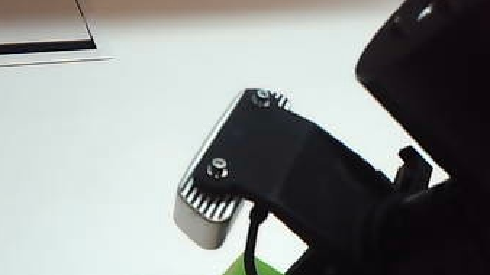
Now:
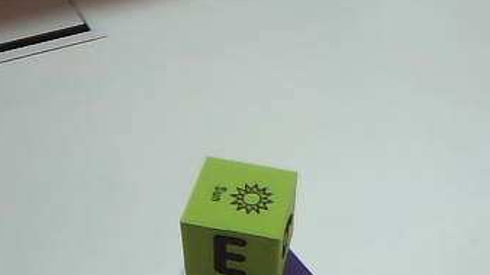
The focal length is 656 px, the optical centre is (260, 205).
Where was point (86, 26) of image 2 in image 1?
[92, 43]
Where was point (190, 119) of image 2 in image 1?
[185, 172]
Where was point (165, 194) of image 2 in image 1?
[149, 254]
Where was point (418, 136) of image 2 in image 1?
hidden
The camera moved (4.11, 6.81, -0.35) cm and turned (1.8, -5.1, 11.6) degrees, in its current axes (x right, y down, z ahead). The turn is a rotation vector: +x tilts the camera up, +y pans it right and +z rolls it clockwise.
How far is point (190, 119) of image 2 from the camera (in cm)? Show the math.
Match in image 1: (185, 172)
Lens distortion: small
Corrected for the turn = (185, 172) rotated by (-1.8, 5.1, -11.6) degrees = (240, 202)
Disparity in y = 202 − 119 = 83 px
Pixels from centre = 202 − 205 = -3 px
Depth = (focal length × move down − pixels from centre × move ahead) ÷ disparity = (656 × 6.81 − (-3) × (-0.35)) ÷ 83 = (4467.36 − 1.05) ÷ 83 = 4466.31 ÷ 83 = 53.8 cm
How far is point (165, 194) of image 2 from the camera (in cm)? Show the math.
Match in image 1: (149, 254)
Lens distortion: small
Corrected for the turn = (149, 254) rotated by (-1.8, 5.1, -11.6) degrees = (222, 289)
Disparity in y = 289 − 194 = 95 px
Pixels from centre = 289 − 205 = 84 px
Depth = (focal length × move down − pixels from centre × move ahead) ÷ disparity = (656 × 6.81 − 84 × (-0.35)) ÷ 95 = (4467.36 − (-29.4)) ÷ 95 = 4496.76 ÷ 95 = 47.3 cm
